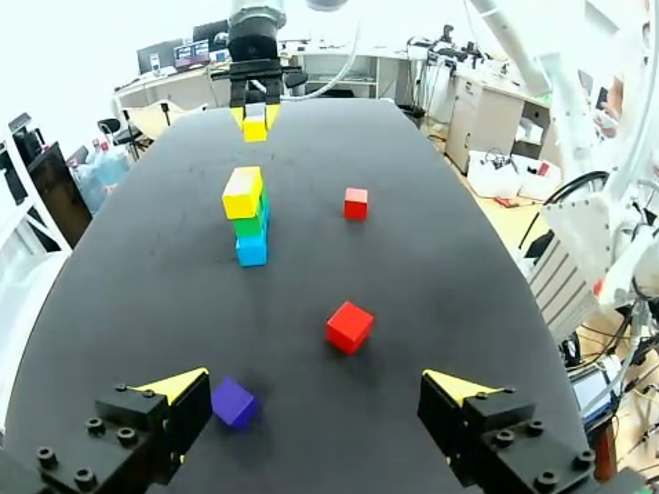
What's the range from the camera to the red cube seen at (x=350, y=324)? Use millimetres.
250 mm
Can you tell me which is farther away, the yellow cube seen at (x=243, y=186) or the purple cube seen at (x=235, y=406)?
The yellow cube
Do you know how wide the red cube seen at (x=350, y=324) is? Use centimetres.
3.6 cm
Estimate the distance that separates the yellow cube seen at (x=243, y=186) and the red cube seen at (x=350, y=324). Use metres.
0.178 m
